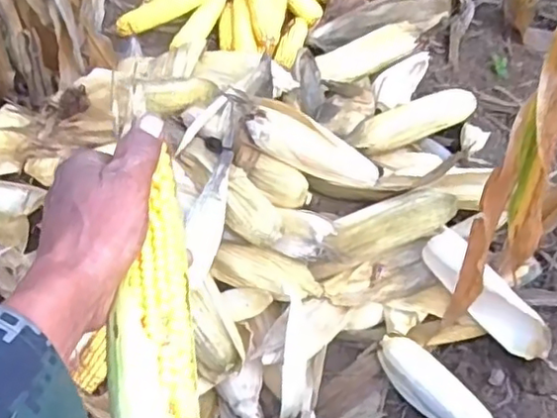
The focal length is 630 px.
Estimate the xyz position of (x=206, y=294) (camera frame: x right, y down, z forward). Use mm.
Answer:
(-96, 113, 823)

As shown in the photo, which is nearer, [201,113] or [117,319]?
[117,319]

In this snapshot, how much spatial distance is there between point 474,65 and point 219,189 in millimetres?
649

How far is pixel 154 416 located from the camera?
339 millimetres

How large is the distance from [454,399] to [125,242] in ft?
1.988

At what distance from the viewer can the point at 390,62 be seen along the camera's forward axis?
3.942 ft

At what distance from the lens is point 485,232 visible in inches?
29.97

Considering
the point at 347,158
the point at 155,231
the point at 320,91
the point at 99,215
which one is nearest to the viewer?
the point at 99,215

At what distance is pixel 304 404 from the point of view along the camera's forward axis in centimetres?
84.4

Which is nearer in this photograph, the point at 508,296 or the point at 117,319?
the point at 117,319

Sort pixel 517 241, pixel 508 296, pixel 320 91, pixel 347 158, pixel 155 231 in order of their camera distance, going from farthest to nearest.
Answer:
pixel 320 91, pixel 347 158, pixel 508 296, pixel 517 241, pixel 155 231

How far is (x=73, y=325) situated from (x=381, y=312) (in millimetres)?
647

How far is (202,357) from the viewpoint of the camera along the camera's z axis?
80.5 centimetres

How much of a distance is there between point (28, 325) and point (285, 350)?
1.773 feet

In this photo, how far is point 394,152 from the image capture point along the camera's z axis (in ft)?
3.424

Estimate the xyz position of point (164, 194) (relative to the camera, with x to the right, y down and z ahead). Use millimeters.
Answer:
(-75, -9, 411)

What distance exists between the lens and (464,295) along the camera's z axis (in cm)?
87.8

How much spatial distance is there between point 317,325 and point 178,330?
0.500 m

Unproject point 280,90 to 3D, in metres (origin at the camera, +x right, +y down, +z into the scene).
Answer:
(0.002, -0.200, 1.098)

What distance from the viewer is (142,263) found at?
381 millimetres

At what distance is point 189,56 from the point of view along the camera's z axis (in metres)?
1.034

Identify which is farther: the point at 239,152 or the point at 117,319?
the point at 239,152

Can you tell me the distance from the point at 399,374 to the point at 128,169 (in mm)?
596
